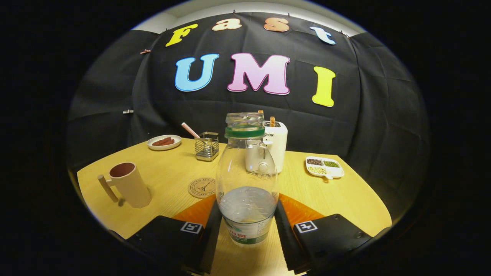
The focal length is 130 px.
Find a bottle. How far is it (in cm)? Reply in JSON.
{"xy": [246, 173], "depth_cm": 9.0}
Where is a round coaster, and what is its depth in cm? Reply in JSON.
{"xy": [200, 188], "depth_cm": 25.9}
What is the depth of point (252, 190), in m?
0.091
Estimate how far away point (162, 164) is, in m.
0.383
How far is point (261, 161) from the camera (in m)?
0.093
